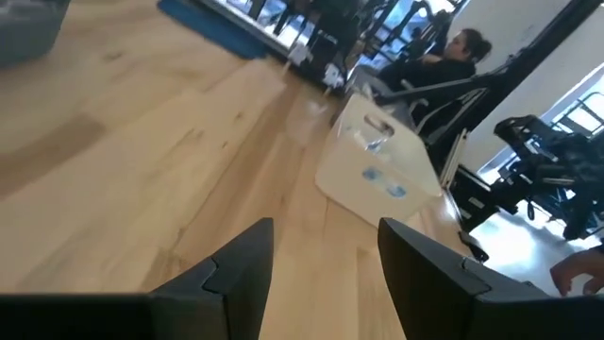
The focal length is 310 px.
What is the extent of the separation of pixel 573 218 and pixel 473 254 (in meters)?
0.34

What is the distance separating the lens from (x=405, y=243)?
8.5 cm

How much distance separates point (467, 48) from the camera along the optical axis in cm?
219.6

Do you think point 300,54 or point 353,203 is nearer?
point 353,203

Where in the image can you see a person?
[453, 57]

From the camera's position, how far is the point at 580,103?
3831 mm

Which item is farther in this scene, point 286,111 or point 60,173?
point 286,111

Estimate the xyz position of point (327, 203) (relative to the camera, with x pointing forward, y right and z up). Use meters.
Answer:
(0.373, 0.028, -0.037)

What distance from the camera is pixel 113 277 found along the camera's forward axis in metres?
0.19

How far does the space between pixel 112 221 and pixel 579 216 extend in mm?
842

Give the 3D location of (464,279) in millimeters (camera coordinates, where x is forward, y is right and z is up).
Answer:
(64, 34, -22)

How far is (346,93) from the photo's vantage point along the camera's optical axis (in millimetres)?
690

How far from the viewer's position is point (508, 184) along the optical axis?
0.79 m

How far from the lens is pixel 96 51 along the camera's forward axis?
343 mm

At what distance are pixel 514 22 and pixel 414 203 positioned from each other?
14.790ft

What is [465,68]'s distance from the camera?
7.080ft

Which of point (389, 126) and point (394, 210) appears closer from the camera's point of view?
point (394, 210)

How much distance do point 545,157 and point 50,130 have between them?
2.976ft
